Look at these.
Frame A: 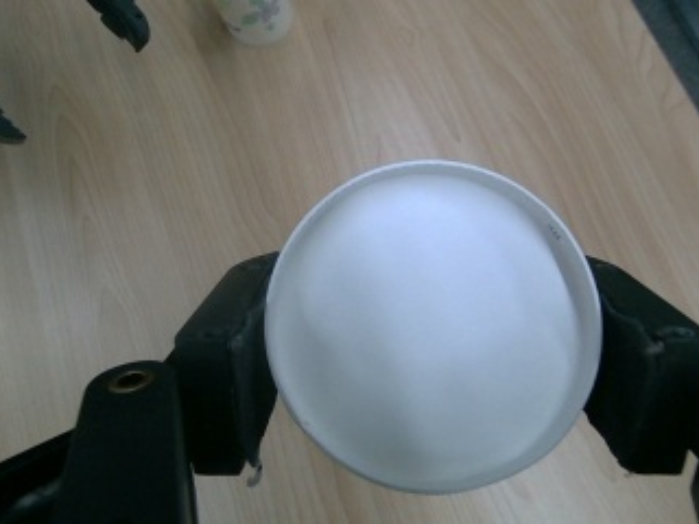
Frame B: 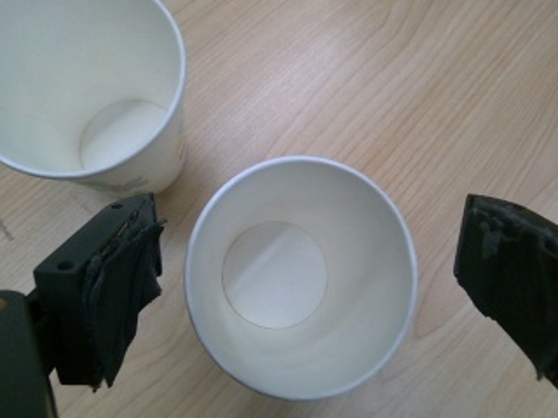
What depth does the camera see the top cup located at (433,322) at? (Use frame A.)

About 0.079 metres

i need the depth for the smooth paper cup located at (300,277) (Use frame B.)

About 0.194 metres

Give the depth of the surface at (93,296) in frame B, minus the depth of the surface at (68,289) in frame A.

-0.286 metres

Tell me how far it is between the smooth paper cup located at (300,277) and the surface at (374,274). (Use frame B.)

About 0.057 metres

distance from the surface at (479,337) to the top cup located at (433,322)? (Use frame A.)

About 0.008 metres

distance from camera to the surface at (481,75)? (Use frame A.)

About 0.375 metres

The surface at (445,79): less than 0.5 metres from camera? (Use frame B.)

Yes

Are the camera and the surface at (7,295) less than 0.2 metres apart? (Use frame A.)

No

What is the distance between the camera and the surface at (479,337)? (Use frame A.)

About 0.078 metres

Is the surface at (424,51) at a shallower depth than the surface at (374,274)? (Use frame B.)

No

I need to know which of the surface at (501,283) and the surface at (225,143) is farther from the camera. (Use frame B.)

The surface at (225,143)

